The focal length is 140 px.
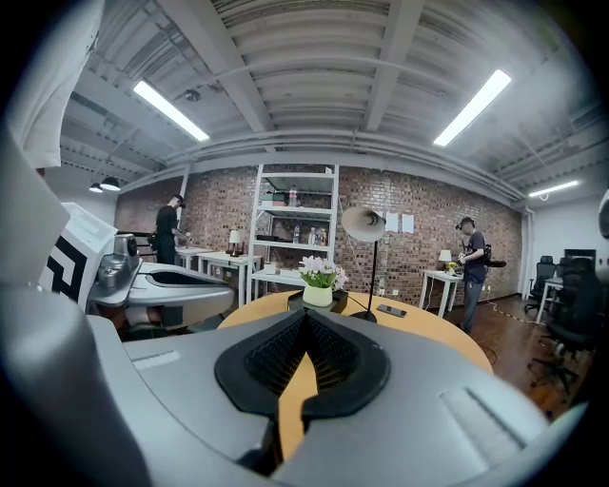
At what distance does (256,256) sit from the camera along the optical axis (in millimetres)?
2158

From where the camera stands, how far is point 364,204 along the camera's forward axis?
2.074m

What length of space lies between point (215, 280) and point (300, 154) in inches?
100.95

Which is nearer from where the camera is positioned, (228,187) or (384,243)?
(384,243)

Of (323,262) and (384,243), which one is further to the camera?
(384,243)

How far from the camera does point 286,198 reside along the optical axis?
170.5 centimetres

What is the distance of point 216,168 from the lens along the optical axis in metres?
2.415

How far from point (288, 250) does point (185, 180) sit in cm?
278.4

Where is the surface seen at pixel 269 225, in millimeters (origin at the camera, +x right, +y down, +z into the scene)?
(-587, -227, 2196)

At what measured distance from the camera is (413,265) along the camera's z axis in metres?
1.955

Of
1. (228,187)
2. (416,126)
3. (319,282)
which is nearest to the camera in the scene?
(319,282)

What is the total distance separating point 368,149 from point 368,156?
0.271 m

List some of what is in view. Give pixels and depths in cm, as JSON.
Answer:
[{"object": "brick wall", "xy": [429, 228], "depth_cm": 193.4}]

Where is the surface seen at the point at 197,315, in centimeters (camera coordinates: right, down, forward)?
(-9.9, 6.8, 10.2)

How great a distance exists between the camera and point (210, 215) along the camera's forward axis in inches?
94.23

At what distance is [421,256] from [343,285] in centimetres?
135.1

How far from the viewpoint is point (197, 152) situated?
6.880 feet

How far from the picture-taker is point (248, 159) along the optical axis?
2.328m
